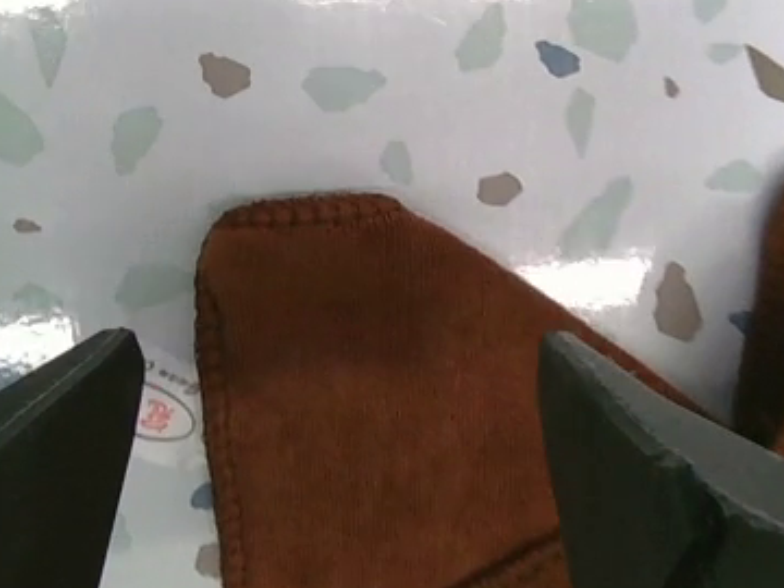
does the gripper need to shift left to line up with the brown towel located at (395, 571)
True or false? False.
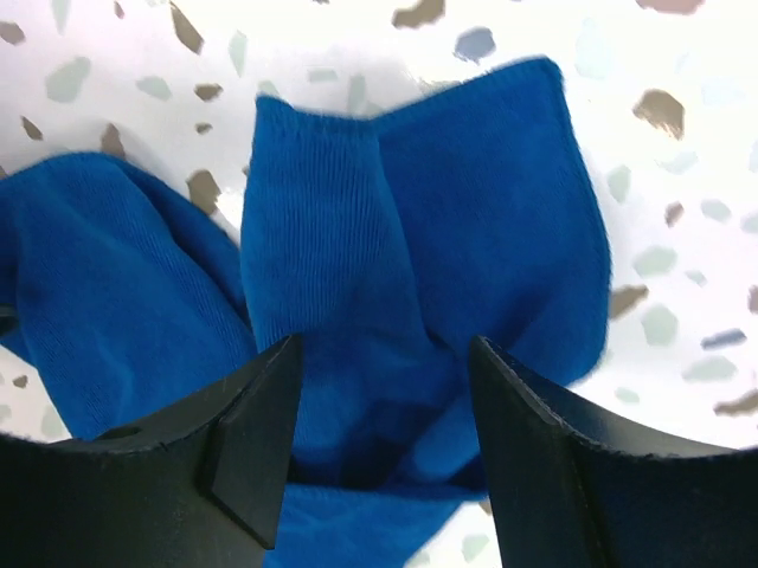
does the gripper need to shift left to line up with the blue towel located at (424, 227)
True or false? False.
